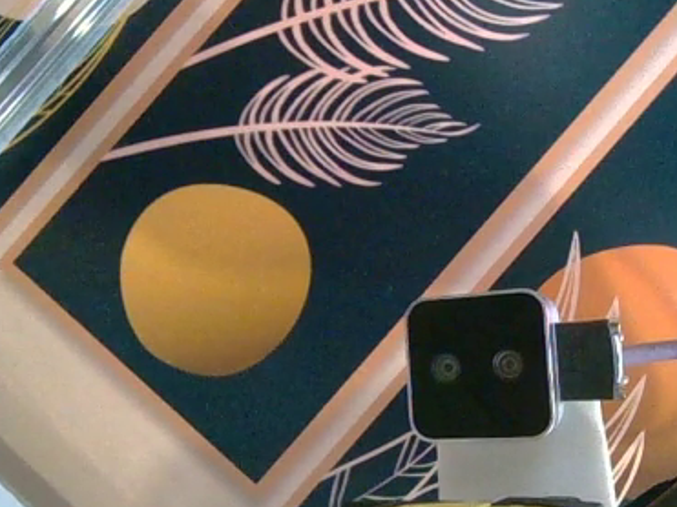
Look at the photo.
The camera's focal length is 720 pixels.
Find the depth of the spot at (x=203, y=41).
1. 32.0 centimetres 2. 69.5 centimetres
2
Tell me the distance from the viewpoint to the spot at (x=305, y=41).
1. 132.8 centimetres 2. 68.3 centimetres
2
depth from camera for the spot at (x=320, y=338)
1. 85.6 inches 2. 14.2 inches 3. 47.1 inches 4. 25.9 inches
4
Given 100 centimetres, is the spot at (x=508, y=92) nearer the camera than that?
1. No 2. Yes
2
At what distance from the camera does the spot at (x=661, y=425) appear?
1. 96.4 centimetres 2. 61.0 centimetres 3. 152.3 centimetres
2
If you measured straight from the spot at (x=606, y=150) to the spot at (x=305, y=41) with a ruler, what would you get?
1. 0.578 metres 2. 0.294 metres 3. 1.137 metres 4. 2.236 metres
2
